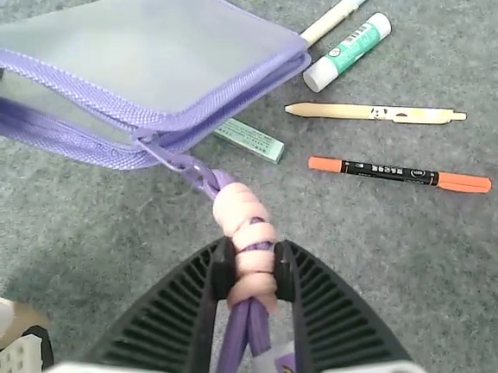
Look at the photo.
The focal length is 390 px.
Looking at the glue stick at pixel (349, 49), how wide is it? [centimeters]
2.0 centimeters.
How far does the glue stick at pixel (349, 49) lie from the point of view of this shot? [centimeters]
32.6 centimeters.
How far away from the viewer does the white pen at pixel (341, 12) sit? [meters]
0.347 meters.
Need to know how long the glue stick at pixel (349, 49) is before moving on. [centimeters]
9.3 centimeters.
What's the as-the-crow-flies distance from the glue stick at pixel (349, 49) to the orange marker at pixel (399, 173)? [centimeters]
11.2 centimeters.
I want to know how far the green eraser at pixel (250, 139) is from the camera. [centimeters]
30.7 centimeters.
